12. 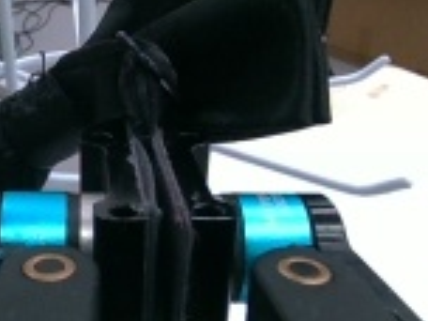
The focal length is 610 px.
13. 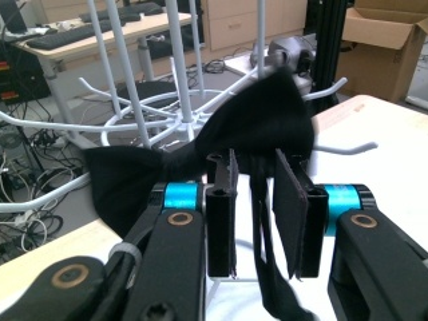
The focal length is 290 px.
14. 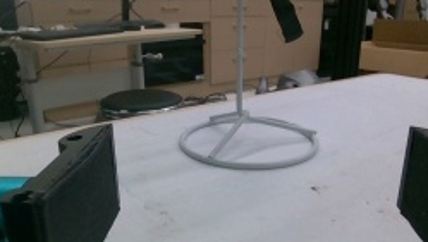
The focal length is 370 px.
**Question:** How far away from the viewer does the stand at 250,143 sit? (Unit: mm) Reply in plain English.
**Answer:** Close to 377 mm.

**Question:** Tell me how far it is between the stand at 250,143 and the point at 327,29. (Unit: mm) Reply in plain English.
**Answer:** Looks like 3711 mm.

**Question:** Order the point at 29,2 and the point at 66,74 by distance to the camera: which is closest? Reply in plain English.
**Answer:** Going with the point at 66,74.

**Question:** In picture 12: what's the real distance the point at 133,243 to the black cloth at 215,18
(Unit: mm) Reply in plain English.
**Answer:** Looks like 40 mm.

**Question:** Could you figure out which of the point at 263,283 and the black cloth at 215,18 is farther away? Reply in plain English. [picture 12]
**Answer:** The black cloth at 215,18, by depth.

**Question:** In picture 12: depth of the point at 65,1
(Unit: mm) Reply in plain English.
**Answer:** It's roughly 2677 mm from the lens.

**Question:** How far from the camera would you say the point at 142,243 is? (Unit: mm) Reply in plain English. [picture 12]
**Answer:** 82 mm.

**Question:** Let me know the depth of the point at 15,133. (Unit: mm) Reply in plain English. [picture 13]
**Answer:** Estimated at 1371 mm.

